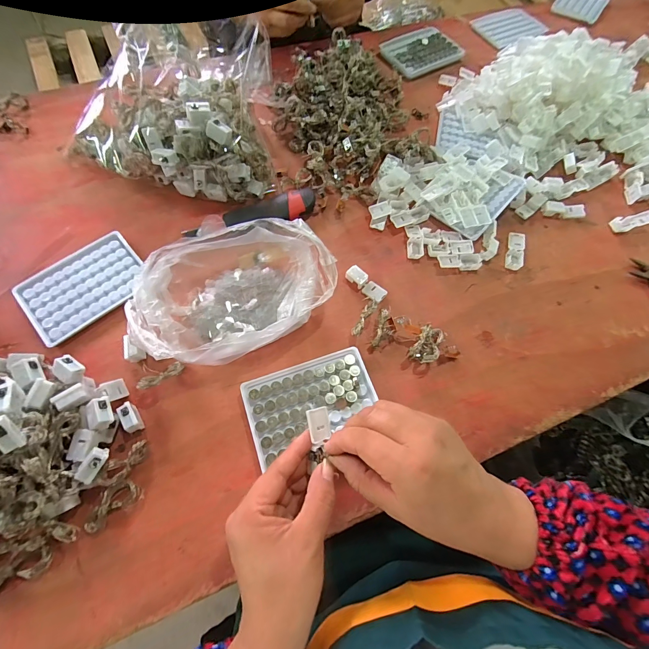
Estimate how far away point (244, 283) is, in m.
0.330
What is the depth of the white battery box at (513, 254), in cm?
43.3
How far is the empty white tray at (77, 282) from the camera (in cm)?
38.6
